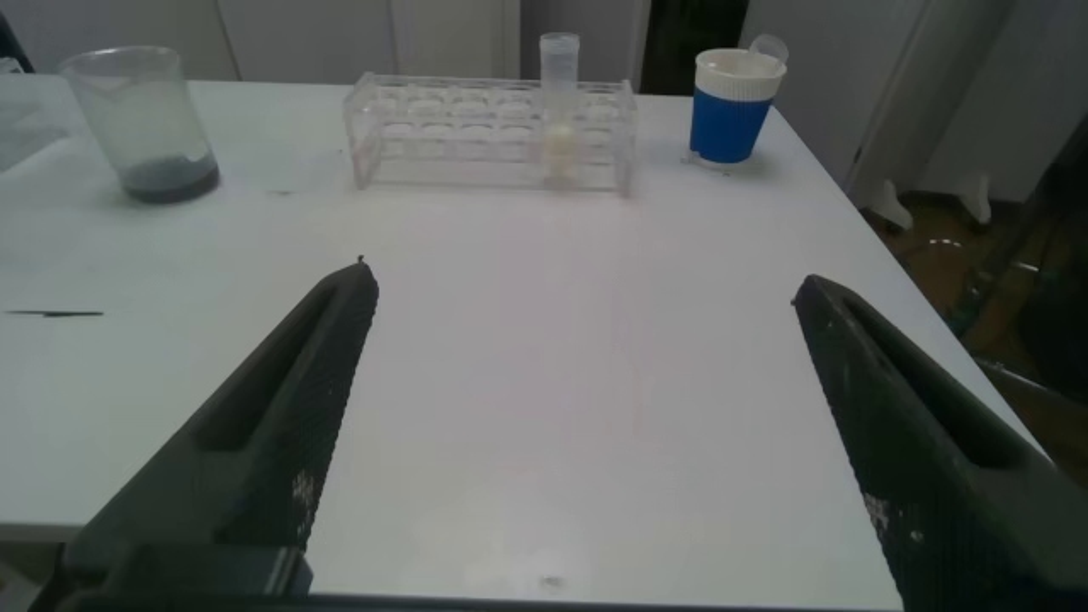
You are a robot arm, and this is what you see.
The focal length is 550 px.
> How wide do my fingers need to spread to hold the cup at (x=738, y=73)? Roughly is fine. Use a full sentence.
A grasp on the cup at (x=738, y=73) requires a jaw opening of about 7 cm.
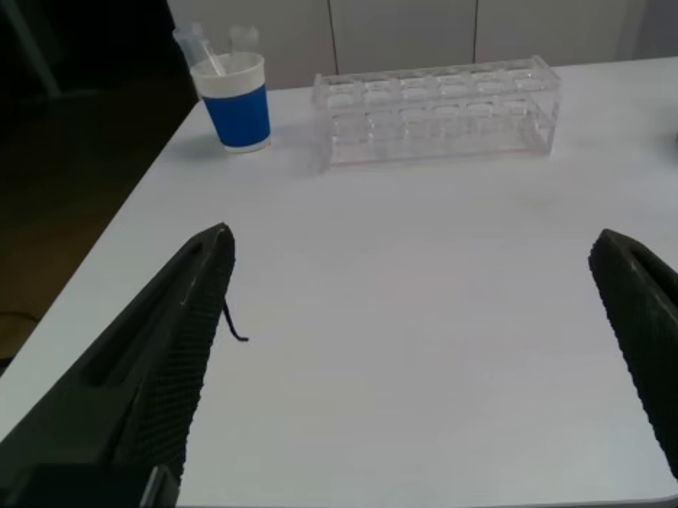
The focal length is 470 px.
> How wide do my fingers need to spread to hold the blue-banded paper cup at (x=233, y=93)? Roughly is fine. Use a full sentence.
A grasp on the blue-banded paper cup at (x=233, y=93) requires a jaw opening of about 6 cm.
